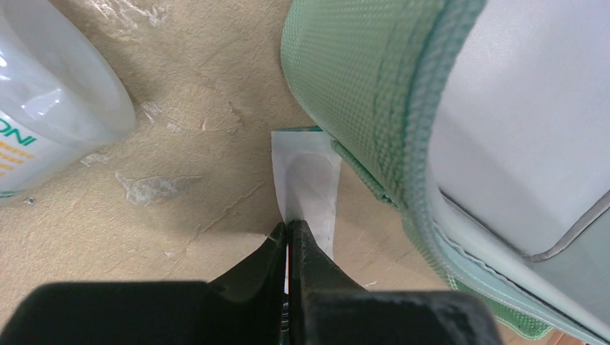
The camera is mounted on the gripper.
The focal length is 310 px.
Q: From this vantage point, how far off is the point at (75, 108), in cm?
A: 6.7 cm.
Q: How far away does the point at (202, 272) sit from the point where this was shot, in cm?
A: 14.9 cm.
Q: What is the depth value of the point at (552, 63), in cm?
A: 14.4 cm.
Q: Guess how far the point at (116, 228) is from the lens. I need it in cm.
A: 12.6 cm.
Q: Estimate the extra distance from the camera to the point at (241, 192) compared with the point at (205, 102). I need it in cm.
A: 2.1 cm.
